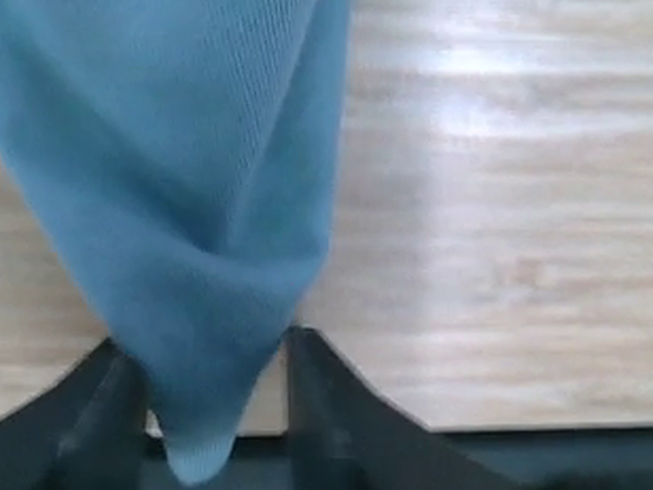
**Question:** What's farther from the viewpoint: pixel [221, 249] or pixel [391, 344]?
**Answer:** pixel [391, 344]

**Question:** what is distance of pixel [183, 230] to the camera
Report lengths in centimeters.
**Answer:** 13 cm

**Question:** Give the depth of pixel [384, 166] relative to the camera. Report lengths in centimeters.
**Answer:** 15 cm

